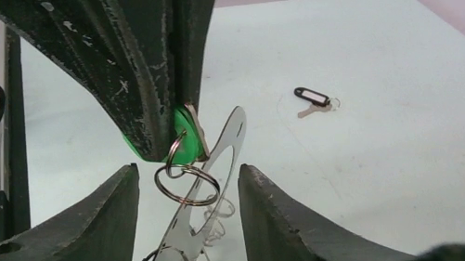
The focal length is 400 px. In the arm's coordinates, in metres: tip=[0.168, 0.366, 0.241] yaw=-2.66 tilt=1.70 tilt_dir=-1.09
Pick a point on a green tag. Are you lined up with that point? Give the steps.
Green tag: at (190, 150)
Going straight down, the gripper lands: below the picture
Gap right in the picture ≈ 0.000 m
Gap up in the picture ≈ -0.017 m (measured parallel to the ground, though from here the point appears above the landing spot)
Picture right, in the arm's axes = (cos(yaw), sin(yaw)) = (cos(-2.66), sin(-2.66)) = (-0.886, -0.463)
Picture up, in the arm's axes = (-sin(yaw), cos(yaw)) = (0.463, -0.886)
Move = gap right * picture right + gap up * picture up = 0.000 * (-0.886, -0.463) + (-0.017) * (0.463, -0.886) = (-0.008, 0.015) m
New position = tip + move = (0.168, 0.366) + (-0.008, 0.015) = (0.160, 0.381) m
Length of the move = sqrt((-0.008)^2 + 0.015^2) = 0.017 m
Lined up (within 0.02 m)? 0.017 < 0.02, so yes
